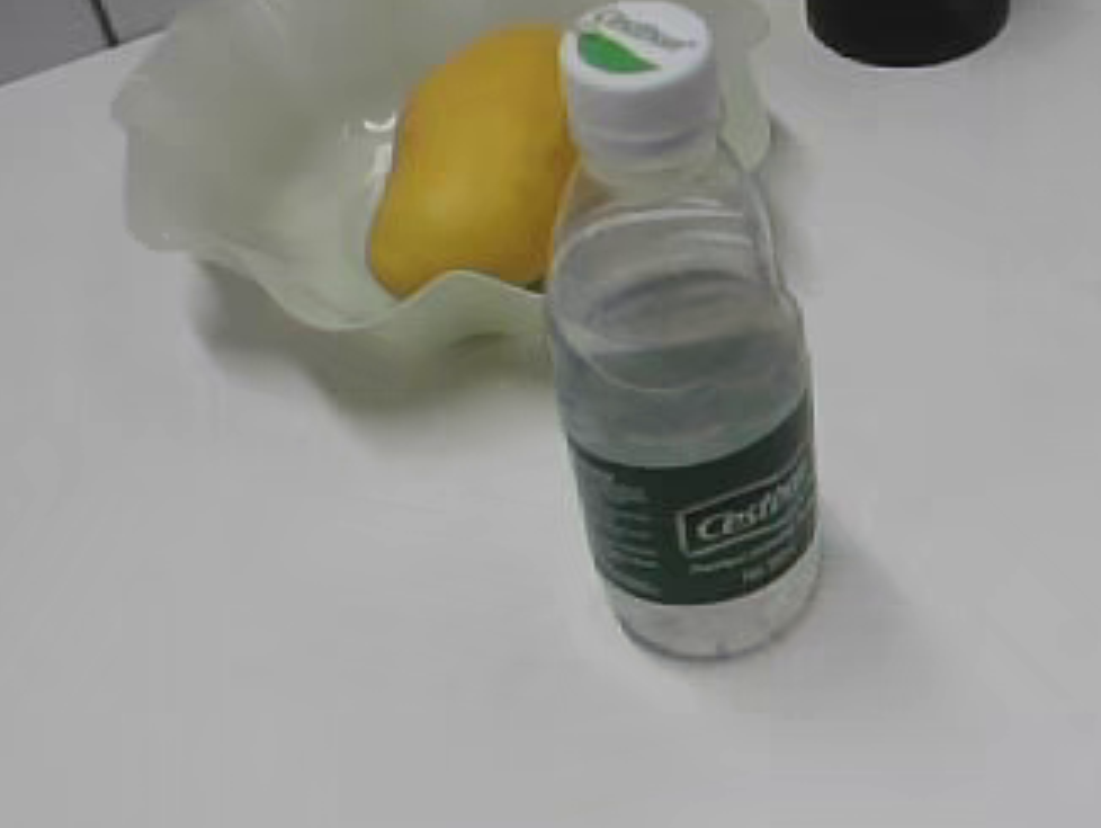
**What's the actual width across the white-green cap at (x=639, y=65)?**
About 1.1 in.

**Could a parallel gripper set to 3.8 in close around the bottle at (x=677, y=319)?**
Yes.

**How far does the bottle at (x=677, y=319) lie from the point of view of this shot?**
About 13.9 in.

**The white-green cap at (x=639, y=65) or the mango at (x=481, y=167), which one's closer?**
The white-green cap.

